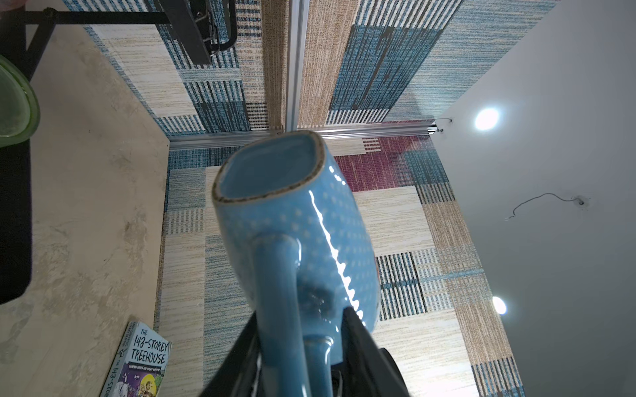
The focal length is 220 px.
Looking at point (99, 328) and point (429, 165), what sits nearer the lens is point (99, 328).
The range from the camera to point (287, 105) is 56cm.
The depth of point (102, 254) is 39cm.
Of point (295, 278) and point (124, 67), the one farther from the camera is point (124, 67).
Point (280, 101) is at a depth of 66cm.
